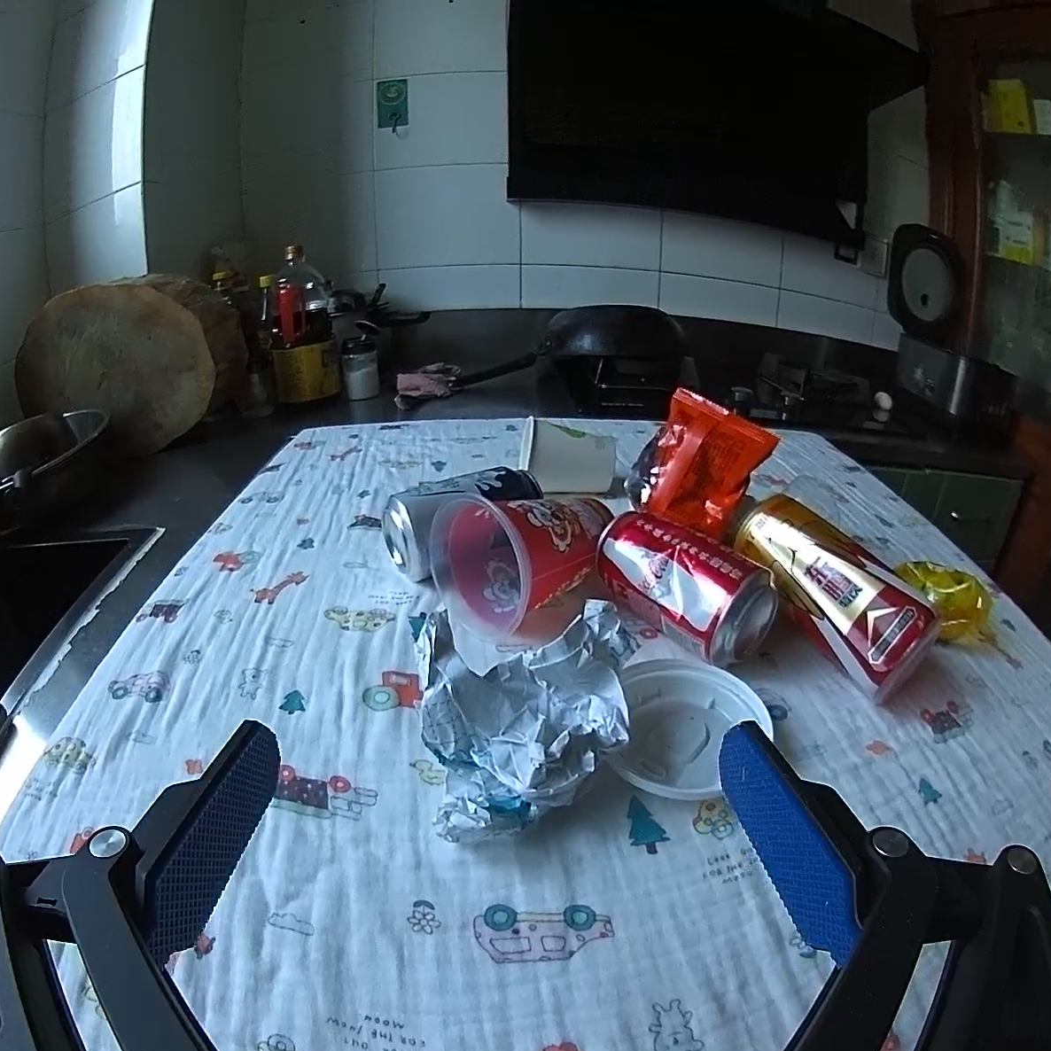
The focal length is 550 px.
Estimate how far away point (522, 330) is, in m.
1.16
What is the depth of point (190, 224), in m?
0.77
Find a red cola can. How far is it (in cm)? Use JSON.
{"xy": [714, 602], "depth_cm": 28.3}
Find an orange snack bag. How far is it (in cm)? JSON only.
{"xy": [709, 449], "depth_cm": 34.5}
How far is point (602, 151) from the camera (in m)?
0.89
